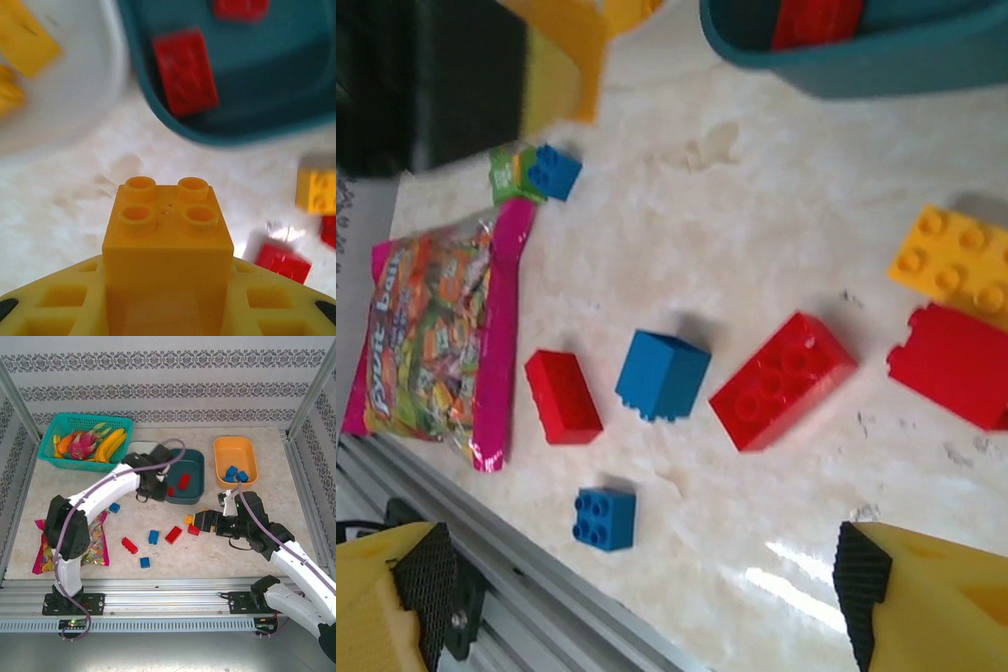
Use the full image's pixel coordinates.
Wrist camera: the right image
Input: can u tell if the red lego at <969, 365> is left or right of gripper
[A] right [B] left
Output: [A]
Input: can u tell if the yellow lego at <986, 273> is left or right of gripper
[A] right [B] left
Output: [A]
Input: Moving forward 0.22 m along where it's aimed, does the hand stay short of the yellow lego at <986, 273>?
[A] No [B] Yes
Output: [A]
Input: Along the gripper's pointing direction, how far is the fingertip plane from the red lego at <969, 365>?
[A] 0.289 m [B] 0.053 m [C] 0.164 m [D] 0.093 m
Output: [D]
